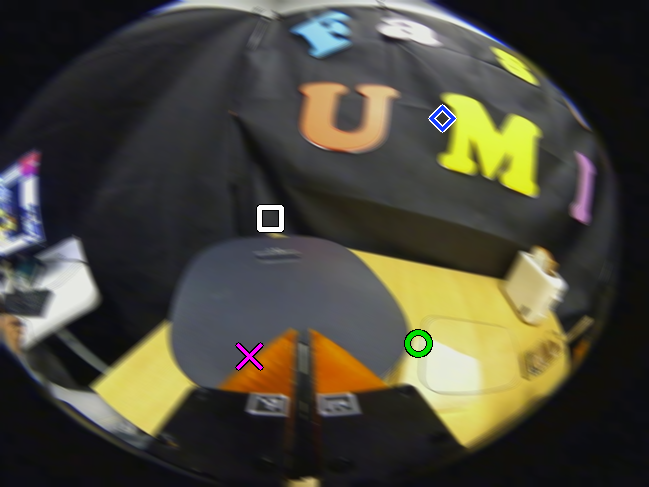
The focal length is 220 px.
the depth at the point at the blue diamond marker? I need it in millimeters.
431 mm.

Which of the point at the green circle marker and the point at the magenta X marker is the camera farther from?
The point at the green circle marker.

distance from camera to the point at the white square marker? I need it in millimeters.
774 mm.

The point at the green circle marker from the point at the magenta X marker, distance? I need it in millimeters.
354 mm.

